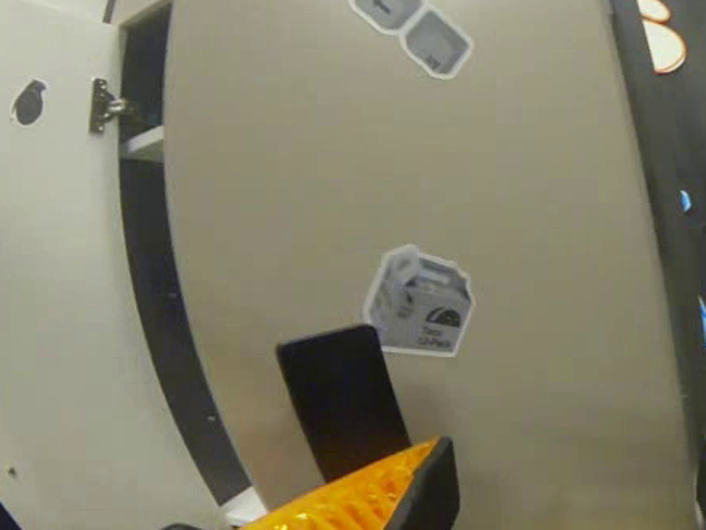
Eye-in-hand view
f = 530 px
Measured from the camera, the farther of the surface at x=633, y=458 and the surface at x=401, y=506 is the surface at x=633, y=458.
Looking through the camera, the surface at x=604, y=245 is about 24 cm away.
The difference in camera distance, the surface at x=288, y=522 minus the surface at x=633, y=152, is -12 cm.
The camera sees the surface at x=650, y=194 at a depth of 23 cm.
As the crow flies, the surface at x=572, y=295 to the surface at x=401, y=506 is 17 cm.
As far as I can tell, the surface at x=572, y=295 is 24 cm from the camera.
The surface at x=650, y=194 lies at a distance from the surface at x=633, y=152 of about 3 cm.
